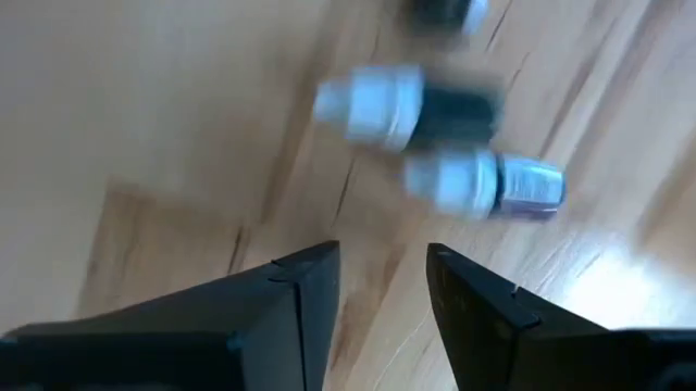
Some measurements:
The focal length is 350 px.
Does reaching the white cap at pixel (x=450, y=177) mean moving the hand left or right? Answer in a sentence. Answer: The side of the gripper that the white cap at pixel (x=450, y=177) is on is the right.
